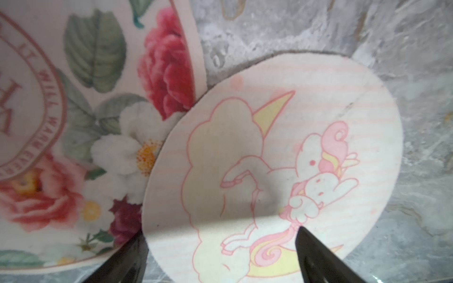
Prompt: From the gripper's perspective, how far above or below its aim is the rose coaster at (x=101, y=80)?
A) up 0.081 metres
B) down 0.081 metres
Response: A) up 0.081 metres

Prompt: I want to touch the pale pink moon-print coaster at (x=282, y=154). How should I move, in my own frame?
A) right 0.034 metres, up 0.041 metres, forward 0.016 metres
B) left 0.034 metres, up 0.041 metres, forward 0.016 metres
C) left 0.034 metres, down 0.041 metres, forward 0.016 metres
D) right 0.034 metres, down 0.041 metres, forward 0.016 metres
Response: A) right 0.034 metres, up 0.041 metres, forward 0.016 metres

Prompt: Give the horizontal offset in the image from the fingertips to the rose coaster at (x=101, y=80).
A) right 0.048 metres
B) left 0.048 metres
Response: B) left 0.048 metres

